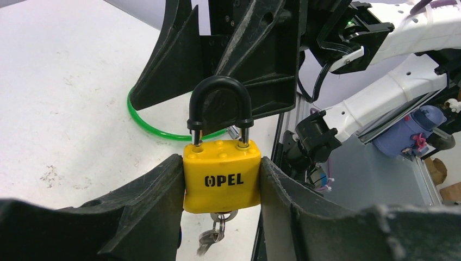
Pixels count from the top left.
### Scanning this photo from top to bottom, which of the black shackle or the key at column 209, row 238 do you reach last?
the key

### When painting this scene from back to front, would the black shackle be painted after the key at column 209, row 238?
yes

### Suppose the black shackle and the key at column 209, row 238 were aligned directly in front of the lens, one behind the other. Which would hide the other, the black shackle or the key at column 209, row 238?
the black shackle

